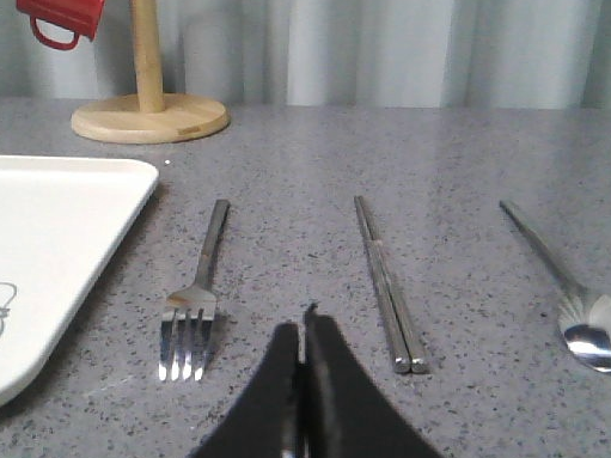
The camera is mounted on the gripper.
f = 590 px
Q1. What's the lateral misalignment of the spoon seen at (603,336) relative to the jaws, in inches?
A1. right: 5

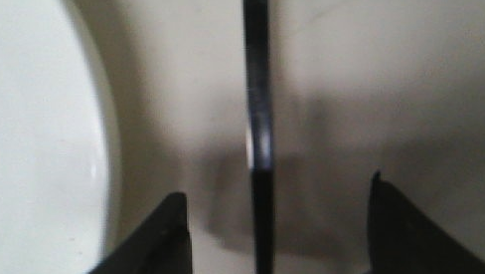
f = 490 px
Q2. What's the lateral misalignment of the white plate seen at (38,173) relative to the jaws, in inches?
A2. left: 3

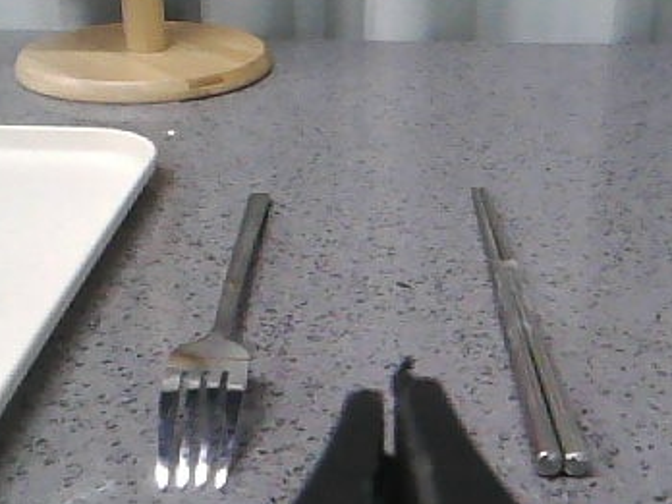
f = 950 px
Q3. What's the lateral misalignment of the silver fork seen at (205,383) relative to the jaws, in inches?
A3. left: 2

